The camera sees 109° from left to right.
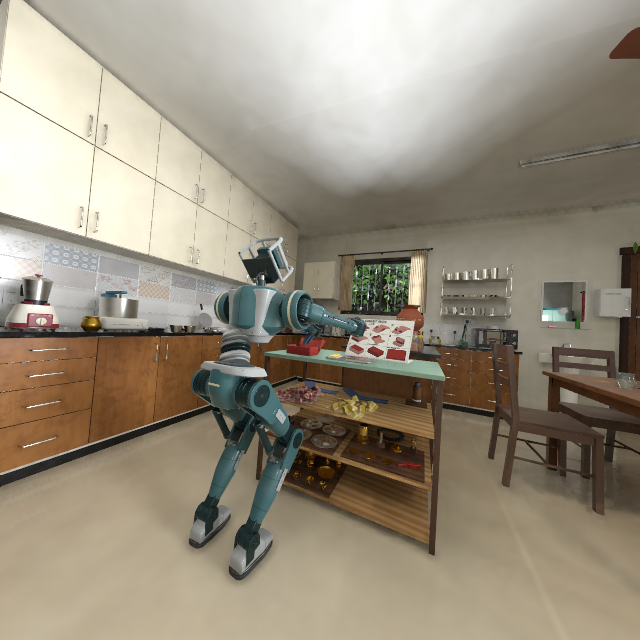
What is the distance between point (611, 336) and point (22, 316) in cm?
548.0

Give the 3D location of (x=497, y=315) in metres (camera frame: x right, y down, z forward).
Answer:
(2.528, -0.064, 3.241)

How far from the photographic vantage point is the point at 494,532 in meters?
1.161

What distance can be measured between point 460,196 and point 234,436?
11.618ft

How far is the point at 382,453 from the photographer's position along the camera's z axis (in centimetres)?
128.8

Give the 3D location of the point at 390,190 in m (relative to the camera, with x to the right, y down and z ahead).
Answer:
(0.884, -1.624, 2.853)

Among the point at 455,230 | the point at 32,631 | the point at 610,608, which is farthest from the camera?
the point at 455,230

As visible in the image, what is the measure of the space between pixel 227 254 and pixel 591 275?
453.1 cm

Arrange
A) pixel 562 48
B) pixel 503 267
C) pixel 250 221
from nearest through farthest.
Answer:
1. pixel 562 48
2. pixel 250 221
3. pixel 503 267

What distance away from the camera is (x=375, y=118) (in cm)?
189.8

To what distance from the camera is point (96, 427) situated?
1549 mm

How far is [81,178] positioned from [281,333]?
8.145ft

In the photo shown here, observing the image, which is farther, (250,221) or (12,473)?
(250,221)

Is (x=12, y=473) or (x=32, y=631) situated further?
(x=12, y=473)

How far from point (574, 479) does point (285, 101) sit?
141.79 inches

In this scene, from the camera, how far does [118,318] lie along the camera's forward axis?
1.697m

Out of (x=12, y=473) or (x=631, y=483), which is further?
(x=631, y=483)

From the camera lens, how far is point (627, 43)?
3.498ft

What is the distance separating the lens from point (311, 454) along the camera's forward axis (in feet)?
5.357

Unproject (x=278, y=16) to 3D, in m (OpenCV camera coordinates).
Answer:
(-0.239, -1.746, 1.309)

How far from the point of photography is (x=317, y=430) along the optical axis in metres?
1.518

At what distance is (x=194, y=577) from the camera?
34.17 inches

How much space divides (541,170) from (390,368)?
9.483 ft
